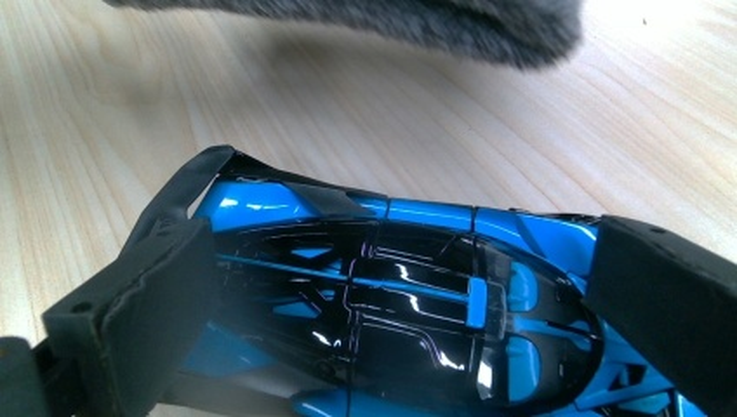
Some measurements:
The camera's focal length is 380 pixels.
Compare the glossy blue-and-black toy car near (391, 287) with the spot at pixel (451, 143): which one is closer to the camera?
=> the glossy blue-and-black toy car near (391, 287)
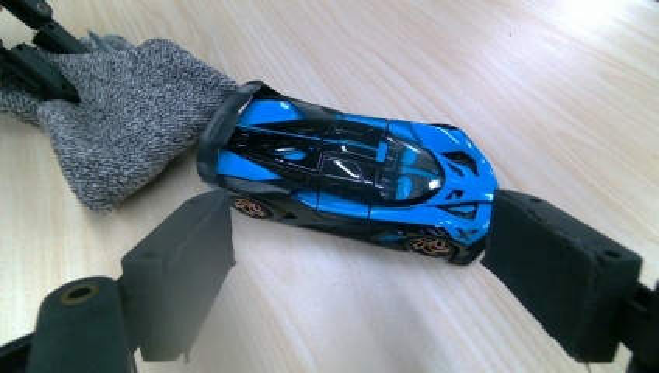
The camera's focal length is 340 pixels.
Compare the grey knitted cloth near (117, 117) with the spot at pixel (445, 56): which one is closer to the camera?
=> the grey knitted cloth near (117, 117)
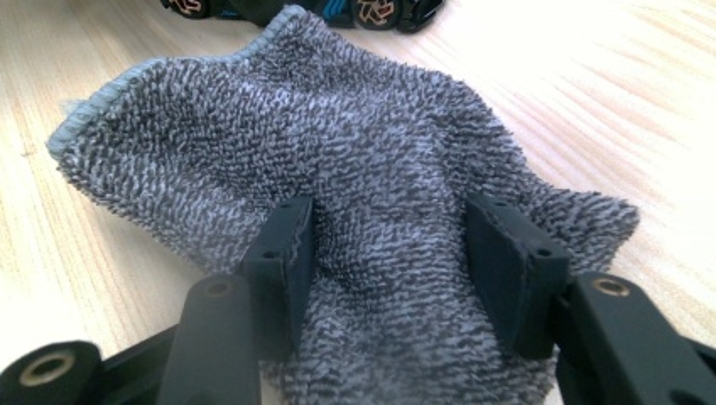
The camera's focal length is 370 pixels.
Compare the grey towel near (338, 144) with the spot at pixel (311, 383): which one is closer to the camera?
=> the spot at pixel (311, 383)
